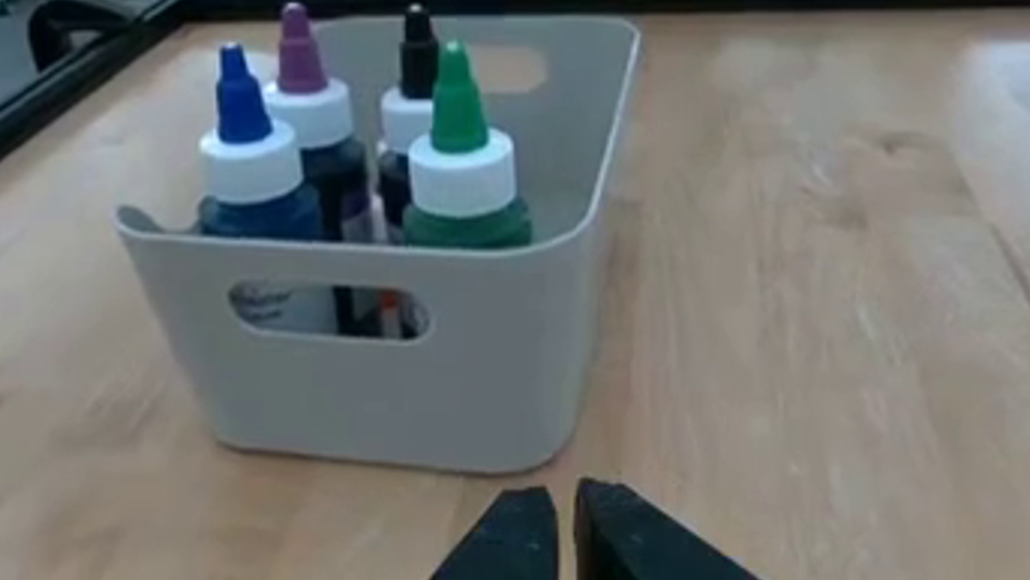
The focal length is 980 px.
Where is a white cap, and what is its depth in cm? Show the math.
Pixel: (460, 181)
Edge pixels: (413, 180), (515, 171)
Span in pixels = √((515 - 413)² + (180 - 171)²) = 102 px
True span ≈ 2.6 cm
Depth = focal length × true span / span in pixels = 980 × 2.6 / 102 = 25.0 cm
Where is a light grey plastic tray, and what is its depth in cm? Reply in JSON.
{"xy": [451, 401], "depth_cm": 27.3}
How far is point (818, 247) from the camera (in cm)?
38.9
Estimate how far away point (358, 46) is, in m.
0.404
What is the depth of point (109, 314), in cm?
38.9
